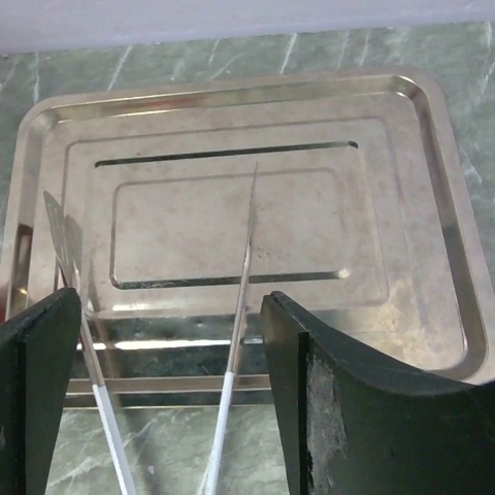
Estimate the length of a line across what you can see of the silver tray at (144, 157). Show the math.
Physical size ≈ 34.9 cm
Edges: (1, 260), (473, 221)
Size in pixels = √((473 − 1)² + (260 − 221)²) = 474 px
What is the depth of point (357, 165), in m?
0.346
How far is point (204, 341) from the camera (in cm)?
31.6
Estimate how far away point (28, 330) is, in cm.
10.7
